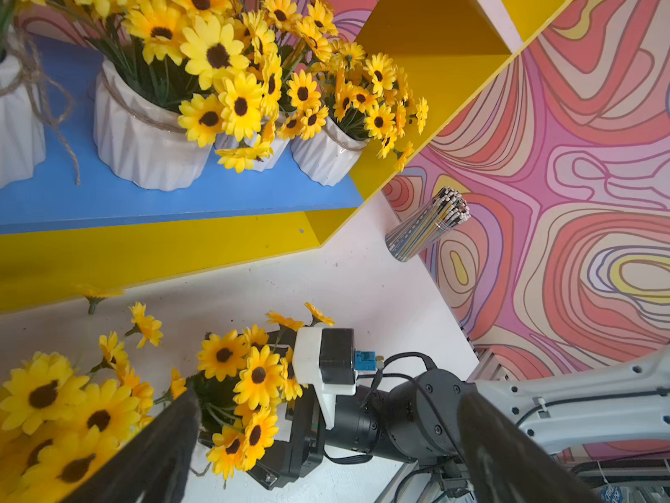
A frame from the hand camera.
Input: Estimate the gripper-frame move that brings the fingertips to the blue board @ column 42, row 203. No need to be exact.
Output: 0.21 m left, 0.02 m up and 0.13 m forward.
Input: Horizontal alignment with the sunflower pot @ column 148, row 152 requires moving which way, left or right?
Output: Left.
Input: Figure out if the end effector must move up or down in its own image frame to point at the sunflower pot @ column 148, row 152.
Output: Up.
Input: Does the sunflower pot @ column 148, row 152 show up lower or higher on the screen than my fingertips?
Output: Higher.
